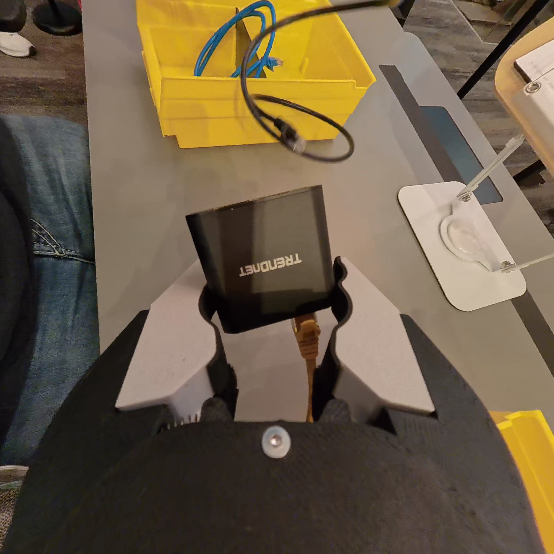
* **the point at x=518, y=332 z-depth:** 366 mm
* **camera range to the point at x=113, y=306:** 262 mm
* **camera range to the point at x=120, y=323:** 258 mm
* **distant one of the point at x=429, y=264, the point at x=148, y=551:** the point at x=429, y=264
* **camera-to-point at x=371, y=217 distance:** 385 mm
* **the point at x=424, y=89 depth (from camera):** 551 mm
